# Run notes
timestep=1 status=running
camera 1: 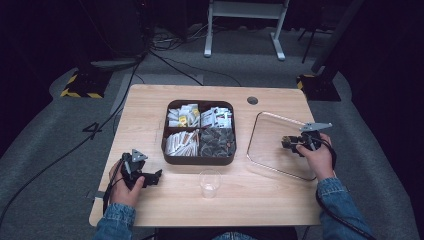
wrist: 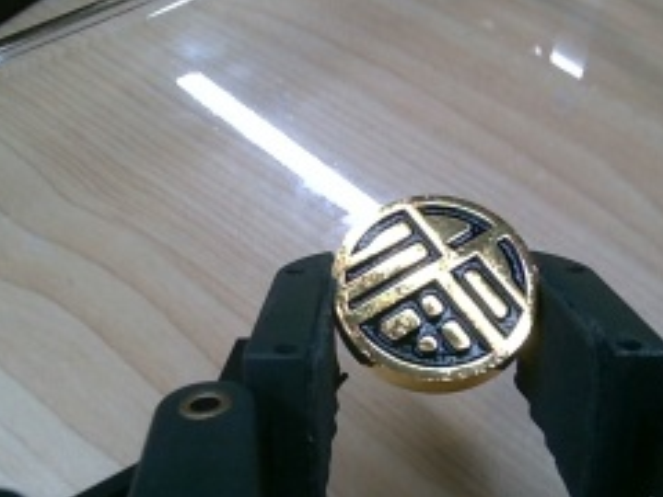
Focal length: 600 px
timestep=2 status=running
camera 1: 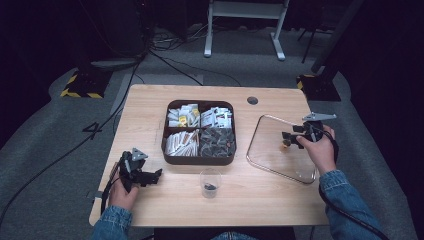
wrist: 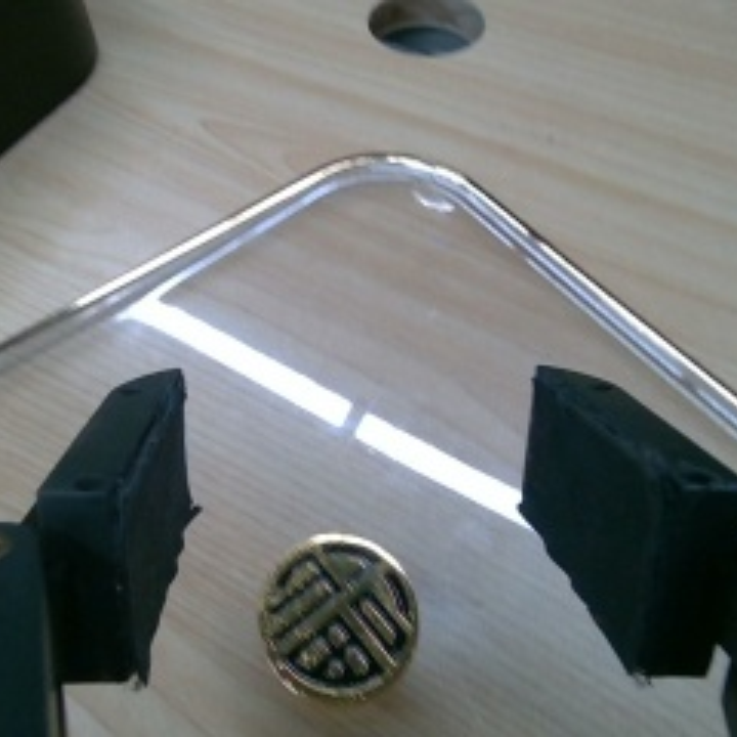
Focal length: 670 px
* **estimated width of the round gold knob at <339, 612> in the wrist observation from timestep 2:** 0.032 m.
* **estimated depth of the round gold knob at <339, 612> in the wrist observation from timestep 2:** 0.138 m.
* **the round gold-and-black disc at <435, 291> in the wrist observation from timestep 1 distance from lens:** 0.090 m.
